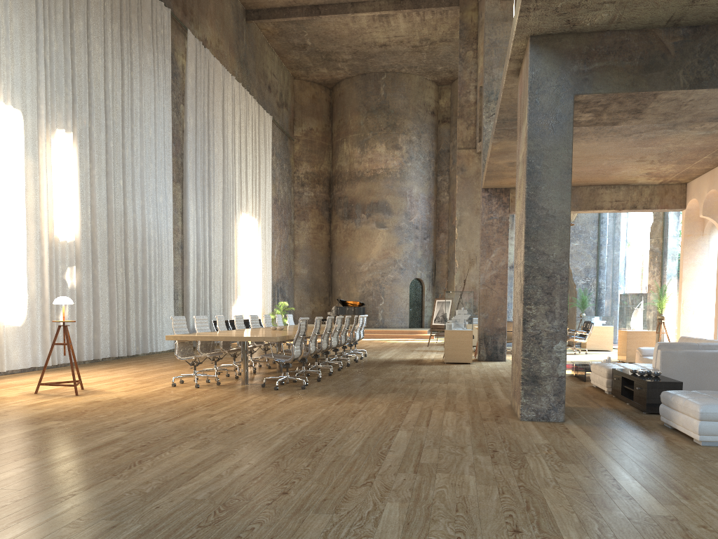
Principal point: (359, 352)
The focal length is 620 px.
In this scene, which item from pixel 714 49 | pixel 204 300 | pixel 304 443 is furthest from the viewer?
pixel 204 300

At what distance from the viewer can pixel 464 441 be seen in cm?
535

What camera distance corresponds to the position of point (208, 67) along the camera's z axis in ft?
59.2

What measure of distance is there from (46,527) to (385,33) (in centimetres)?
2403

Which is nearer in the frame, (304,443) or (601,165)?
(304,443)

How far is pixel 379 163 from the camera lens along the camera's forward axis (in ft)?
89.6

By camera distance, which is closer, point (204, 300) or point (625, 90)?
point (625, 90)

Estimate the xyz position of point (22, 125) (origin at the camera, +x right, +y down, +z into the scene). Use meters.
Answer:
(-5.67, -3.84, 10.40)

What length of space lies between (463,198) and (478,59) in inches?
177

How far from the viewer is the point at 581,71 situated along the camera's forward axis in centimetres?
605

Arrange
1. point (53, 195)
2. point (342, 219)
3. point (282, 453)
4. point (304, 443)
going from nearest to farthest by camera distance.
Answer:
point (282, 453), point (304, 443), point (53, 195), point (342, 219)

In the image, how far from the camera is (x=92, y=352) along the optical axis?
12482mm

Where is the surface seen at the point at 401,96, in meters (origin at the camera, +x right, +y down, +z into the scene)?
(1.87, -11.28, 27.14)

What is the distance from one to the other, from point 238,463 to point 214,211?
15438mm

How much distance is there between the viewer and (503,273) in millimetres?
13760

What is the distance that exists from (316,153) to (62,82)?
18.1 metres

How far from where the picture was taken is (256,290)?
22.7m

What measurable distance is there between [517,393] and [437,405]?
3.57 feet

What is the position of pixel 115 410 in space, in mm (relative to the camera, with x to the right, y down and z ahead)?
(-2710, 637, 6854)

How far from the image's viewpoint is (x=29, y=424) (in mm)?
5949

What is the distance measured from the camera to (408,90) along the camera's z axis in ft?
89.3

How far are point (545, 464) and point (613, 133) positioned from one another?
6904 millimetres

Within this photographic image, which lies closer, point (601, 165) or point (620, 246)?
point (601, 165)
